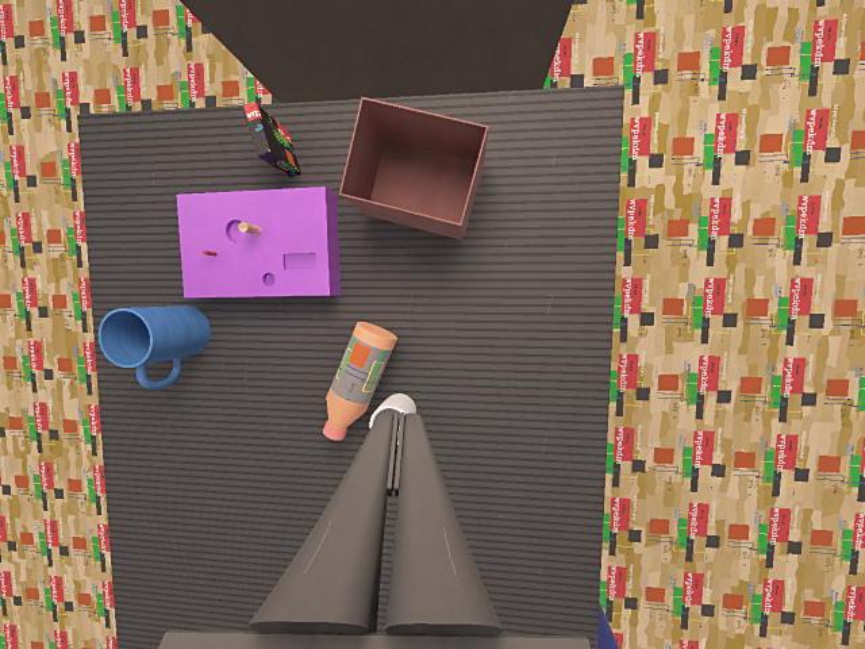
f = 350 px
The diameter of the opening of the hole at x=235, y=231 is 3 cm.
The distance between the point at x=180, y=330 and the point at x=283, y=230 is 19 cm.
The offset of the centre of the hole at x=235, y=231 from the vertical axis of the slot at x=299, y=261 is 9 cm.
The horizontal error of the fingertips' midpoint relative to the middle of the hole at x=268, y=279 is 24 cm.
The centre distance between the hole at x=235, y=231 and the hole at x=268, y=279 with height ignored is 8 cm.
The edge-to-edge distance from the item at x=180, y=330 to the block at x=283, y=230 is 2 cm.
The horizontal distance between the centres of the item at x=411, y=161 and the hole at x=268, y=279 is 23 cm.
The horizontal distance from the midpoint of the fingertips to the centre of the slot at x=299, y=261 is 21 cm.
